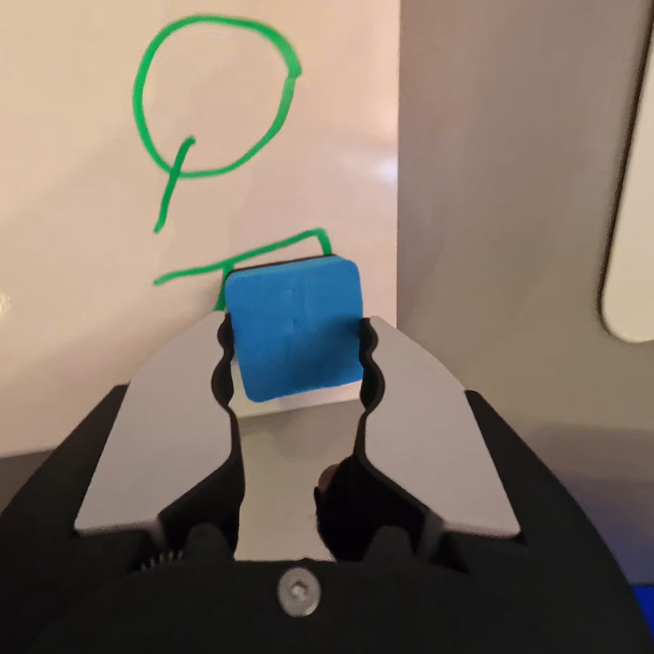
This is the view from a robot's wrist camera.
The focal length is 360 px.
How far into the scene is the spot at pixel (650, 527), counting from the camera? Seen from the camera, the spot at pixel (650, 527) lies at a depth of 261 mm.
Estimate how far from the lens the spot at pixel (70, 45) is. Along the camera's viewing axis, the spot at pixel (70, 45) is 113 mm out.
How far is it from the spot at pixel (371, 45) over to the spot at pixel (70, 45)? The distance separating the spot at pixel (371, 45) and the spot at pixel (70, 45) is roughly 102 mm.
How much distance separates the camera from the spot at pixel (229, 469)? The spot at pixel (229, 469) is at a depth of 69 mm.
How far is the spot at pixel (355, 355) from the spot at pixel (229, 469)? The actual distance between the spot at pixel (355, 355) and the spot at pixel (229, 469) is close to 82 mm.
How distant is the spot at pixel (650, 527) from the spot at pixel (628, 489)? As the crow flies, the spot at pixel (628, 489) to the spot at pixel (650, 527) is 47 mm.
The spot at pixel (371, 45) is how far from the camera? The z-distance from the camera to the spot at pixel (371, 45) is 138 mm.
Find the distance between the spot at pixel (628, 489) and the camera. The spot at pixel (628, 489) lies at roughly 244 mm from the camera.
